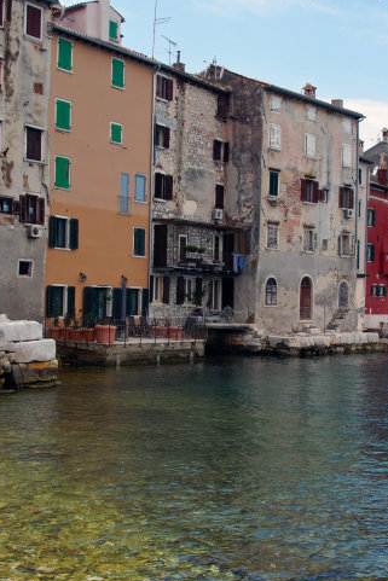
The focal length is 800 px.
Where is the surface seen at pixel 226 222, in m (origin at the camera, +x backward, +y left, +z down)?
(-44.43, -1.83, -3.75)

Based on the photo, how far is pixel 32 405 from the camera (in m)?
20.0

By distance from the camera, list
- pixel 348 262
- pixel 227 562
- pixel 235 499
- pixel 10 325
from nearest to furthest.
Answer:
pixel 227 562, pixel 235 499, pixel 10 325, pixel 348 262

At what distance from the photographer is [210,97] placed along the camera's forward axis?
1718 inches

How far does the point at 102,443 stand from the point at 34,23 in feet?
72.6

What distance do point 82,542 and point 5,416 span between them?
9.74 metres

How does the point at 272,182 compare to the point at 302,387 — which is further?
the point at 272,182

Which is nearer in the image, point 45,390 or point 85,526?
point 85,526

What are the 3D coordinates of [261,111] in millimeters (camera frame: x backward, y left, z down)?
(-44119, -3738, -9826)

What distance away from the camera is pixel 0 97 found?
30803 mm

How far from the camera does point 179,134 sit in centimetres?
4086

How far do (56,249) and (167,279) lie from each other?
8.34m

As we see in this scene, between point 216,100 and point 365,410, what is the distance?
26430 mm

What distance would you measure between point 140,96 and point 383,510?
30.1 meters

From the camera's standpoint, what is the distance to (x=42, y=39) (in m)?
32.4

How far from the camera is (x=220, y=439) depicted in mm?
16364

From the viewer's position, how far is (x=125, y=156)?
121 ft

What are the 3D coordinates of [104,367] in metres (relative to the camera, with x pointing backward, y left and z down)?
(-30.92, 3.46, 3.01)

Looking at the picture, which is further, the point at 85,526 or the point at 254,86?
the point at 254,86

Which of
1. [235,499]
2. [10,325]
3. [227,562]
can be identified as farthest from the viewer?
[10,325]

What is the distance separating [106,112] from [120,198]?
12.5ft

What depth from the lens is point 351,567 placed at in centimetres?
826

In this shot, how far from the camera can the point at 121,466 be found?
13087 millimetres
